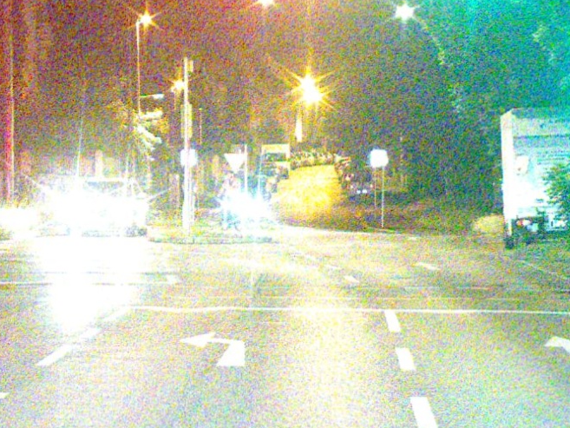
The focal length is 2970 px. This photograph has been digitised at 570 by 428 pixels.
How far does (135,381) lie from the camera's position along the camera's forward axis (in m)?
22.7

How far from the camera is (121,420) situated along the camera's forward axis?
19.2 meters

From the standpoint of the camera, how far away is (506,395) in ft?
70.7

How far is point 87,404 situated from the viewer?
20.2 meters

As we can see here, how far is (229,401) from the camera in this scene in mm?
20684

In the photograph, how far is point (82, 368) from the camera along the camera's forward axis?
2400cm

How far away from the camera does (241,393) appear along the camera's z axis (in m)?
21.2
